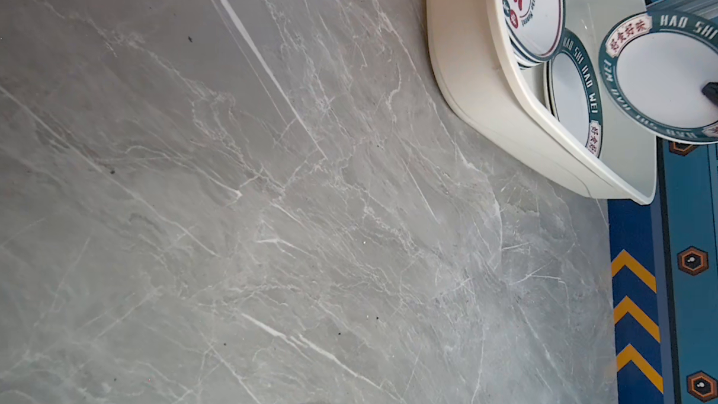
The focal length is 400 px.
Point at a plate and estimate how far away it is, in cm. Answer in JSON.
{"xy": [666, 53], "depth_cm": 48.6}
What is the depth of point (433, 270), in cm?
35.8
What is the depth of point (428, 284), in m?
0.352
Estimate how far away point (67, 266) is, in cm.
17.9
